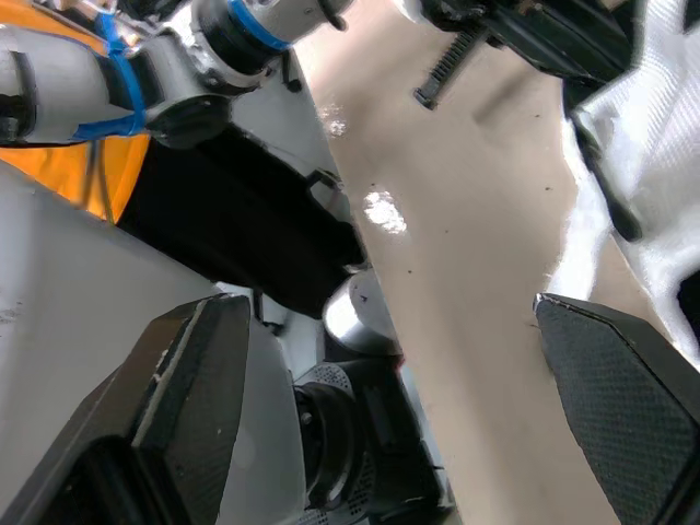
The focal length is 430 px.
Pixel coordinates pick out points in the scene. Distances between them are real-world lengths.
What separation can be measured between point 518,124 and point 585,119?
120 millimetres

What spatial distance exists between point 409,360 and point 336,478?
162 mm

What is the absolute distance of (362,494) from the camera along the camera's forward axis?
0.349 metres

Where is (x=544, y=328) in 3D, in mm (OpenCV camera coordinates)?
(45, 15, 101)

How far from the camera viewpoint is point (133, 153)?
633 millimetres

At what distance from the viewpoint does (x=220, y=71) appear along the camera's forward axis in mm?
281

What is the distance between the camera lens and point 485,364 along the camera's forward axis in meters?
0.212

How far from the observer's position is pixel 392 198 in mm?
295

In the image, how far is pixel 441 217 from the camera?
0.867ft

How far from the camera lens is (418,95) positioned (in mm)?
219

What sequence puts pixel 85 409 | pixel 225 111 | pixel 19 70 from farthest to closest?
pixel 225 111 → pixel 19 70 → pixel 85 409

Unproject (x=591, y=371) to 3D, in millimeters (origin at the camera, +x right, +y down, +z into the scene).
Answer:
(46, 20, 81)

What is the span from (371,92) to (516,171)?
0.162 metres

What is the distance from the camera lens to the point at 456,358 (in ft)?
0.730

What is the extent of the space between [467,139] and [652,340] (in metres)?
0.225

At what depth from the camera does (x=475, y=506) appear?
0.190m

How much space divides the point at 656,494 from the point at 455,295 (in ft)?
0.573

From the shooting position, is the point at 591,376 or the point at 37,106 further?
the point at 37,106

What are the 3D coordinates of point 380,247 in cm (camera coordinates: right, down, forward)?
(1.9, -1.2, 28.6)

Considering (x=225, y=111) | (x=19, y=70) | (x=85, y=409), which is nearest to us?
(x=85, y=409)

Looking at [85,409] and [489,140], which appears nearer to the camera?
[85,409]

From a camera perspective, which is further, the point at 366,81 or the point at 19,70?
the point at 366,81

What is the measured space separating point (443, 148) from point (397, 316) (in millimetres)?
117
